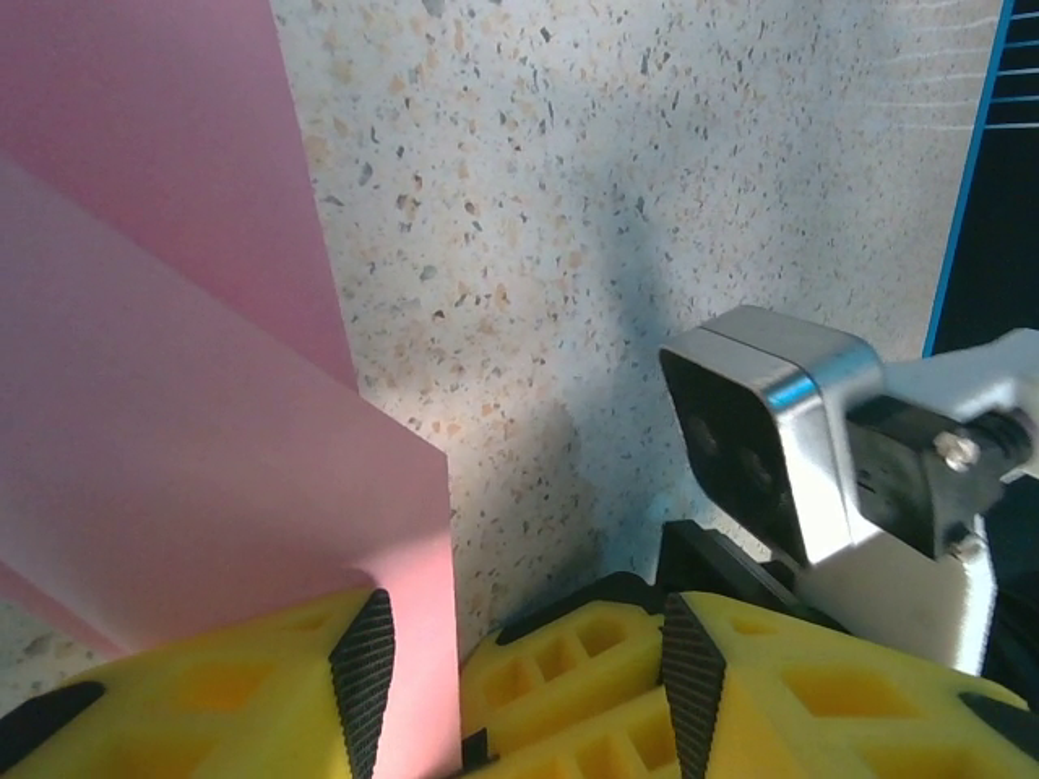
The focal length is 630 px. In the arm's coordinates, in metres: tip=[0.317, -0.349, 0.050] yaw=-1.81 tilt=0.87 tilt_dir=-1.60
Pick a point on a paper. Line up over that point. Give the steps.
Paper: pixel (197, 406)
Going straight down, the gripper lands at: (450, 576)
Gap right in the image ≈ -0.033 m
Gap up in the image ≈ 0.036 m
Image right, in the arm's axes = (cos(yaw), sin(yaw)) = (cos(-1.81), sin(-1.81)) = (-0.237, -0.972)
Image up, in the arm's axes = (-sin(yaw), cos(yaw)) = (0.972, -0.237)
Move = gap right * image right + gap up * image up = -0.033 * (-0.237, -0.972) + 0.036 * (0.972, -0.237) = (0.043, 0.024) m
New position = tip + move = (0.317, -0.349) + (0.043, 0.024) = (0.360, -0.325) m
Length of the move = sqrt(0.043^2 + 0.024^2) = 0.049 m
Lined up already (within 0.02 m)? 0.049 >= 0.02, so no
